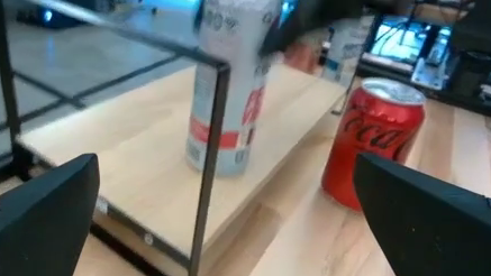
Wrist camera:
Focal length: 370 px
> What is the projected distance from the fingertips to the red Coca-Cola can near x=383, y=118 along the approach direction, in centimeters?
Approx. 20.0cm
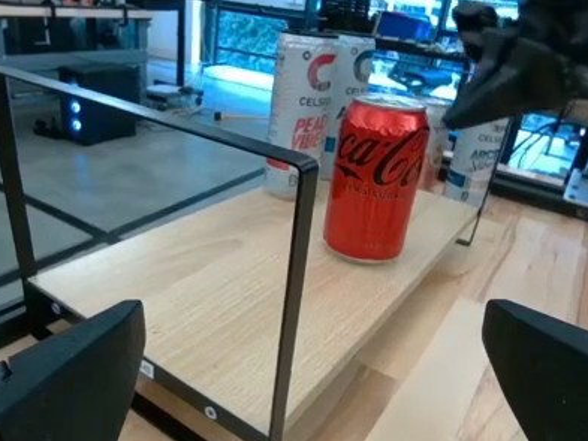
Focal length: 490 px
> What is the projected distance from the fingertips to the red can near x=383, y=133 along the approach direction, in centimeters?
Approx. 26.1cm
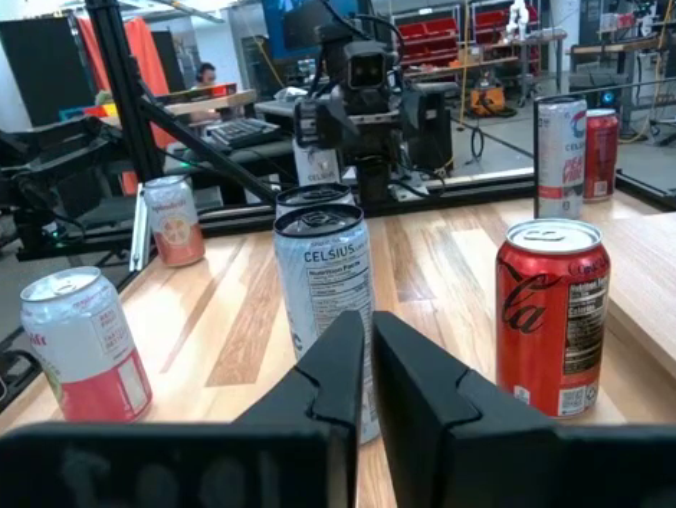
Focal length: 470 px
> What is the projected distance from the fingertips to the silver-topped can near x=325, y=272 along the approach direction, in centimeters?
Approx. 15.5cm
